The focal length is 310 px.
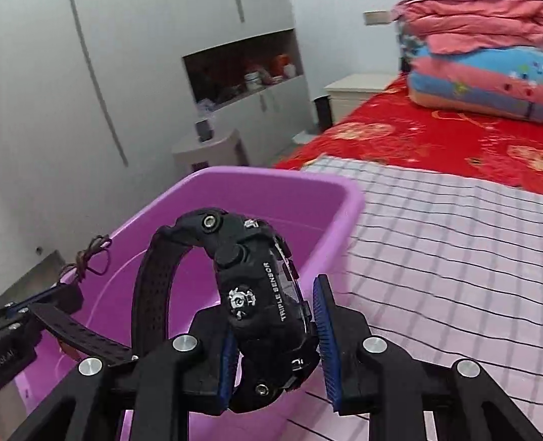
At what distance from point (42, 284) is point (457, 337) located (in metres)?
2.078

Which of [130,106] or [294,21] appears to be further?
[294,21]

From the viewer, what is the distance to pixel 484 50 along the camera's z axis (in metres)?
0.729

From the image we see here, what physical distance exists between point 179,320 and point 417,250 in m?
0.380

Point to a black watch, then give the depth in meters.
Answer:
(262,299), 0.080 meters

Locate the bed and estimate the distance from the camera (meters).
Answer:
(504,274), 0.366 meters

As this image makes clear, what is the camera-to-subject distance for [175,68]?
57.67 inches

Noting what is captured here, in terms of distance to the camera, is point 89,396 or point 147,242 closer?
point 89,396

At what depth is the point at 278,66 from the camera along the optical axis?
219.2 centimetres

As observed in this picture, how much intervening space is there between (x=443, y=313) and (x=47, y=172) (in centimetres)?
151.2

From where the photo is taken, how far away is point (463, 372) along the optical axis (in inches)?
2.33

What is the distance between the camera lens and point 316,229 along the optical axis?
14.32 inches

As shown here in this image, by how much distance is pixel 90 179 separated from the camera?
1309 millimetres

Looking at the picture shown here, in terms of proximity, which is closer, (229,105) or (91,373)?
(91,373)

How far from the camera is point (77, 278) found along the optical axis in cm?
18.0

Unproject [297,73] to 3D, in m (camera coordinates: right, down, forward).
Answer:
(0.201, -1.150, 2.235)

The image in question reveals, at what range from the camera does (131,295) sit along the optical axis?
35.7cm

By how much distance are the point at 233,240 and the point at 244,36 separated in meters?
2.016

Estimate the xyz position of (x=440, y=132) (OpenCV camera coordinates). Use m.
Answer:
(0.511, -0.264, 0.817)
